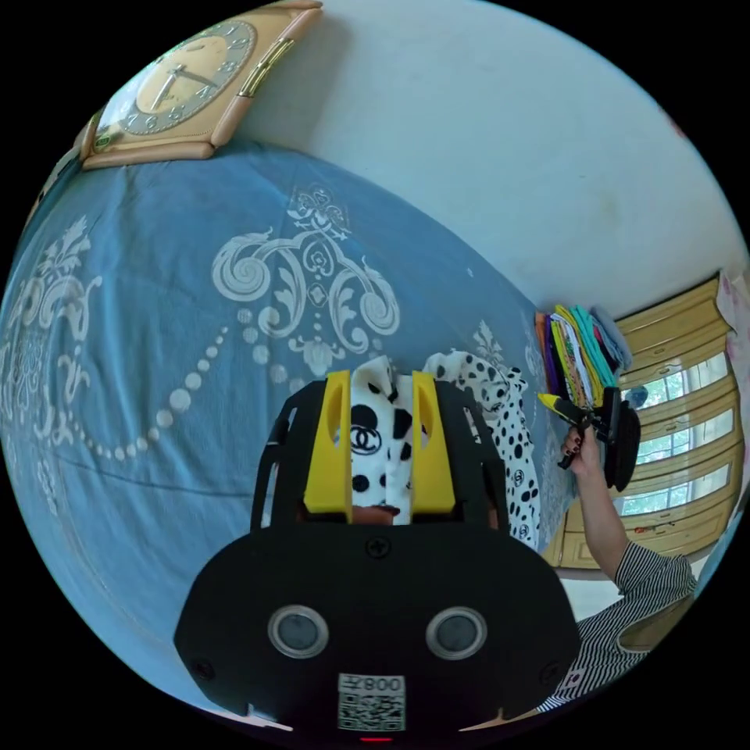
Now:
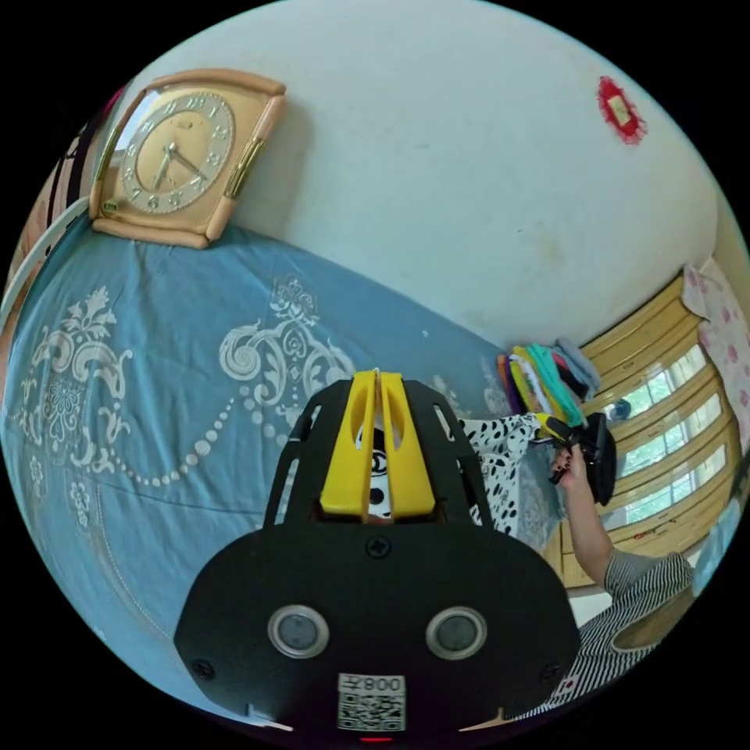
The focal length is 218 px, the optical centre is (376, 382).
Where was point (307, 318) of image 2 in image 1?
[336, 230]
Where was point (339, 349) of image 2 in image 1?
[377, 272]
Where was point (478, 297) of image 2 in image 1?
[527, 243]
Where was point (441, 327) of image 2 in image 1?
[485, 270]
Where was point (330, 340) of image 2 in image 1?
[365, 259]
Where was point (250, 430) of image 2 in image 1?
[250, 372]
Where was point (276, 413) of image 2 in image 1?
[290, 349]
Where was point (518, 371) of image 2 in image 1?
[559, 333]
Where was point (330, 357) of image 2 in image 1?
[365, 280]
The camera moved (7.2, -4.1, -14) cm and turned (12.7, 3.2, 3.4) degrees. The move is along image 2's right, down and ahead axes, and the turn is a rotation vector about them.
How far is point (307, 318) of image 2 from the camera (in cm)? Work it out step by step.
Match in image 1: (336, 230)
Lens distortion: too large to triangulate
Depth ≈ 60.6 cm
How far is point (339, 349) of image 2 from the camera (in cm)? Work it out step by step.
Match in image 1: (377, 272)
Lens distortion: too large to triangulate
Depth ≈ 62.8 cm
